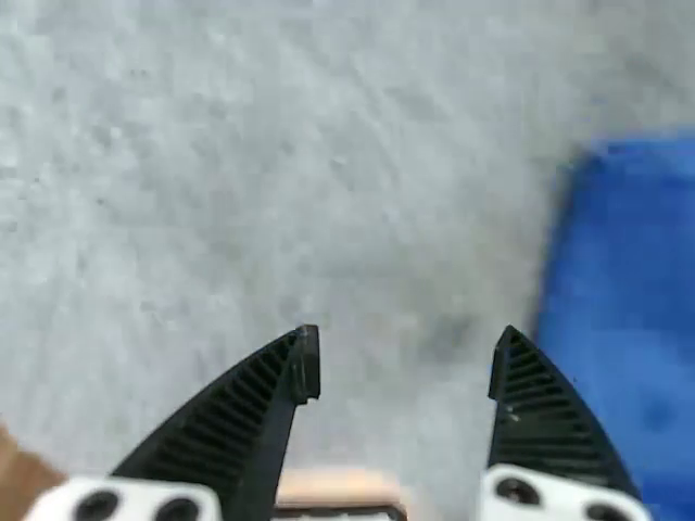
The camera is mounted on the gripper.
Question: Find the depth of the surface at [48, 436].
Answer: That's 190 millimeters.

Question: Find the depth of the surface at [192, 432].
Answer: That's 90 millimeters.

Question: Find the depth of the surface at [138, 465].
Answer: That's 82 millimeters.

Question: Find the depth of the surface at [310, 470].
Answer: That's 201 millimeters.

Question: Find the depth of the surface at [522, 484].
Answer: That's 75 millimeters.

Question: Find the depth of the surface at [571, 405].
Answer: That's 94 millimeters.

